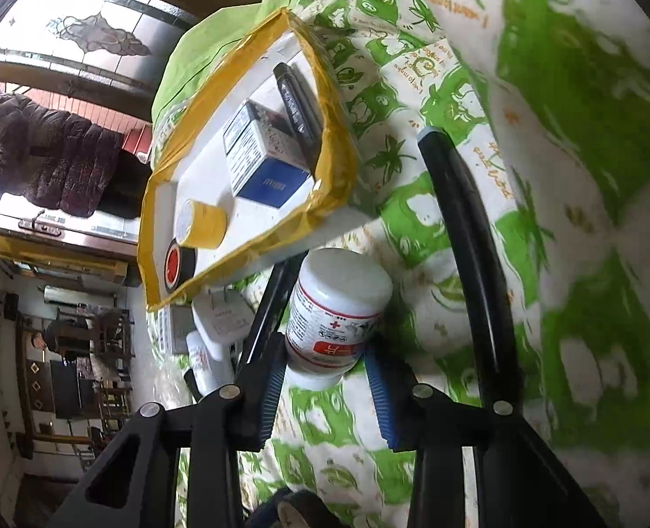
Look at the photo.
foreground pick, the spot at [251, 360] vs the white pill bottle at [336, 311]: The white pill bottle at [336, 311].
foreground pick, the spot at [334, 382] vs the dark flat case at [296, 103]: The spot at [334, 382].
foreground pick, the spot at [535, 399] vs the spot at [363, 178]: The spot at [535, 399].
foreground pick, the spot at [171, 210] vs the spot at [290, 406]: The spot at [290, 406].
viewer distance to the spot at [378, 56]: 13.7 centimeters.
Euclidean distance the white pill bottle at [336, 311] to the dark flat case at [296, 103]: 13.8 centimeters.
